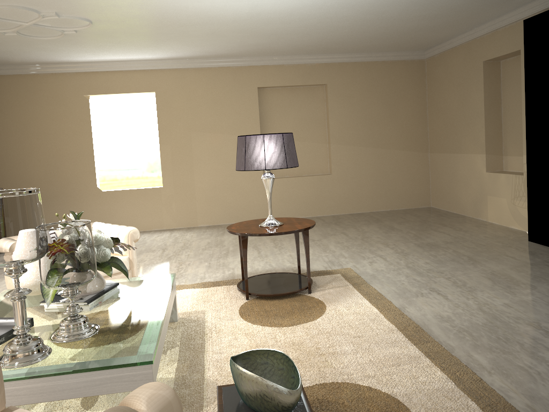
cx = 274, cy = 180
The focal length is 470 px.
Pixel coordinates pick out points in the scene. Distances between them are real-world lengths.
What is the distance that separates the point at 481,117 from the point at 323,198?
244cm

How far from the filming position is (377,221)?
20.7 feet

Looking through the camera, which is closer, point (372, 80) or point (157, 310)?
point (157, 310)

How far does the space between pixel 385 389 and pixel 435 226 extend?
3.95 metres

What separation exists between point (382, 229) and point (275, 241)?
1.34m

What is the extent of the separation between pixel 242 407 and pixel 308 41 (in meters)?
4.95

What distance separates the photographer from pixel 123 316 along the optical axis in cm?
658

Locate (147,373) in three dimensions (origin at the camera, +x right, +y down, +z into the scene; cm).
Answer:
(-49, 74, 184)

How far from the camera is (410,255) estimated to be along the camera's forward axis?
4.42 metres

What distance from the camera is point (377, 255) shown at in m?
4.51

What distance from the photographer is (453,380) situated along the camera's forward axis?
2121 millimetres

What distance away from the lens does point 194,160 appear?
22.2 ft

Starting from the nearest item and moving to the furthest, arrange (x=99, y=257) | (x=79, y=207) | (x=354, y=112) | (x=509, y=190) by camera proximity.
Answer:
1. (x=99, y=257)
2. (x=509, y=190)
3. (x=79, y=207)
4. (x=354, y=112)

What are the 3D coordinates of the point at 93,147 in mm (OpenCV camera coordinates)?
(-2507, -453, 6579)

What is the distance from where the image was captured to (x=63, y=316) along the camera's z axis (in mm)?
6891

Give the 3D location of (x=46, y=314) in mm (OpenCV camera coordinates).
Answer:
(-3346, 1970, 6981)

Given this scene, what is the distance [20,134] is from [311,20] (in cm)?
424

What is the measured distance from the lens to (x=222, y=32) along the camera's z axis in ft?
17.1

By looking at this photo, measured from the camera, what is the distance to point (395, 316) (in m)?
2.92

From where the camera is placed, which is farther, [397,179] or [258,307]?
[397,179]

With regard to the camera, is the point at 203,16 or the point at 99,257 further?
the point at 203,16

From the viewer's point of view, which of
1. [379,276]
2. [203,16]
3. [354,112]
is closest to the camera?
[379,276]

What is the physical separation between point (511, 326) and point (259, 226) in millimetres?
1756
